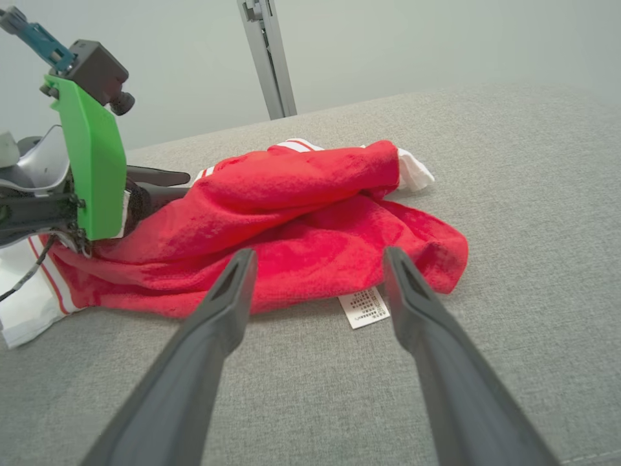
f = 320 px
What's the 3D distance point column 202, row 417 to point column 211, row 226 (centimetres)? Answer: 15.8 cm
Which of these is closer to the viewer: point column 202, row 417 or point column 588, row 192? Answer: point column 202, row 417
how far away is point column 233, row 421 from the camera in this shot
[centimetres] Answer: 18.0 cm
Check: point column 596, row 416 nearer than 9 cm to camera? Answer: no
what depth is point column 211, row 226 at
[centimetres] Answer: 21.2 cm
